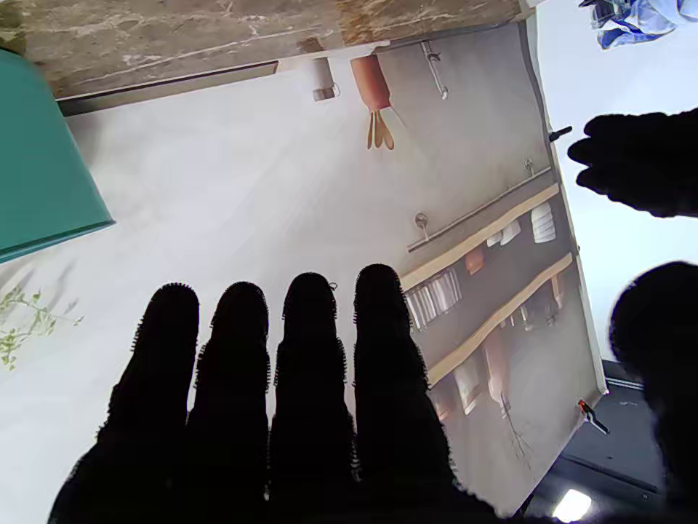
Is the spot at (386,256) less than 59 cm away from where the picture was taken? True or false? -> False
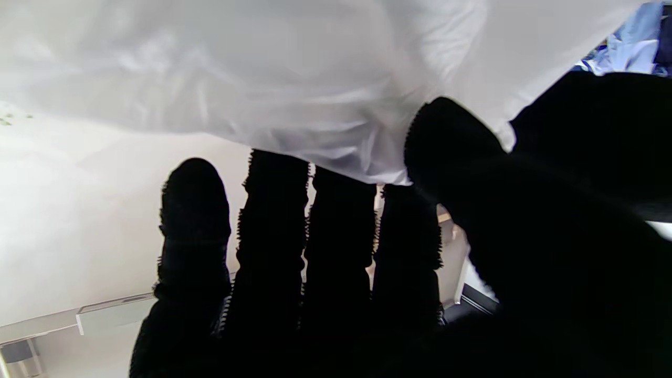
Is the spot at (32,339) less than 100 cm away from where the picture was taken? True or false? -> True
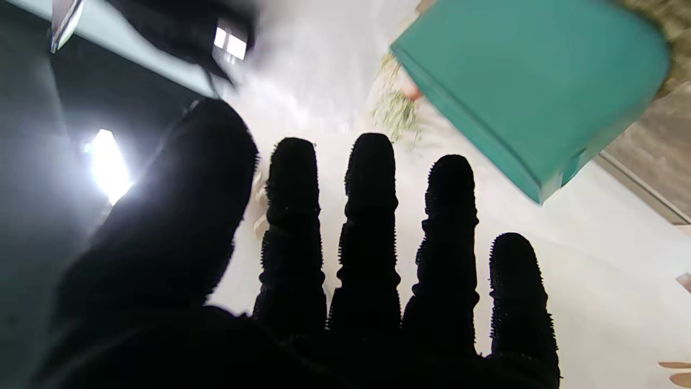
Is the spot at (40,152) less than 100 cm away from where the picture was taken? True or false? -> False
